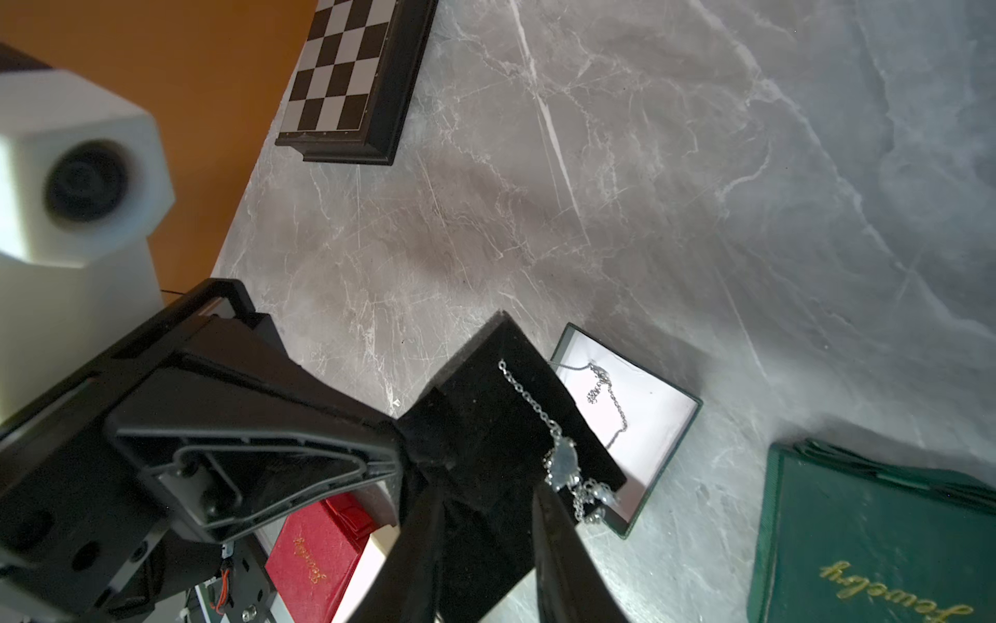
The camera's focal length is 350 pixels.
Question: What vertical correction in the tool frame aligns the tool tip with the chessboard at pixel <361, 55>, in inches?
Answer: 5.5 inches up in the tool frame.

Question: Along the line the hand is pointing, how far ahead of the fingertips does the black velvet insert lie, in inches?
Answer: About 0.9 inches, forward only.

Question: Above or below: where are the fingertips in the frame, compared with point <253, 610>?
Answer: In the frame, the fingertips are above point <253, 610>.

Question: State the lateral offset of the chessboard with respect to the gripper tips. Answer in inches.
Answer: From here, 5.2 inches left.

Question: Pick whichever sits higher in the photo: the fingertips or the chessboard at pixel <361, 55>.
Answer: The chessboard at pixel <361, 55> is higher in the photo.

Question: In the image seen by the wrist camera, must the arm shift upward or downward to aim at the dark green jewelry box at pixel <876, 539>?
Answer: Move the hand down.

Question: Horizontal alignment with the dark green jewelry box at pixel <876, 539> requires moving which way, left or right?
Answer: Right, judging by the image.

